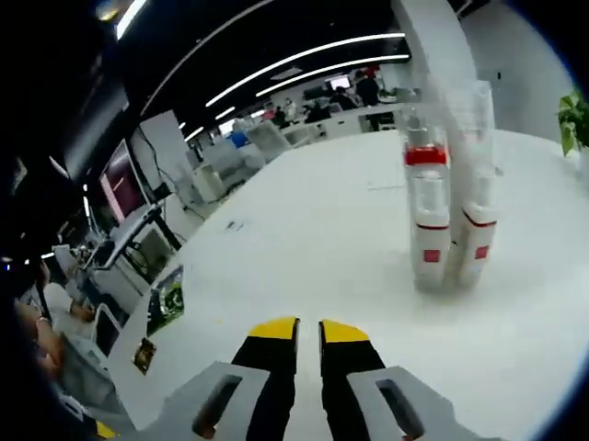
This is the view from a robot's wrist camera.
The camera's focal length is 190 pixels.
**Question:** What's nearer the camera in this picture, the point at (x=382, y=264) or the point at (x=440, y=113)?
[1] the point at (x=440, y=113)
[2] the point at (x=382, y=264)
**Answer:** [1] the point at (x=440, y=113)

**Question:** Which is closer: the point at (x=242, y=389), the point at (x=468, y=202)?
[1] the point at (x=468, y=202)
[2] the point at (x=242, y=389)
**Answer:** [2] the point at (x=242, y=389)

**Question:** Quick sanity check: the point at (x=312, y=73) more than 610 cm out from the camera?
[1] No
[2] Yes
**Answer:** [1] No

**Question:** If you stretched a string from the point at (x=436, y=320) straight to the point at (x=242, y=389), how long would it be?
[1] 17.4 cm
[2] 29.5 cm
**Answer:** [1] 17.4 cm

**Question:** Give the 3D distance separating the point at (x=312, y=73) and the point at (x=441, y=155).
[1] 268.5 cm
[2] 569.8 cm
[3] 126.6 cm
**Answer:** [2] 569.8 cm

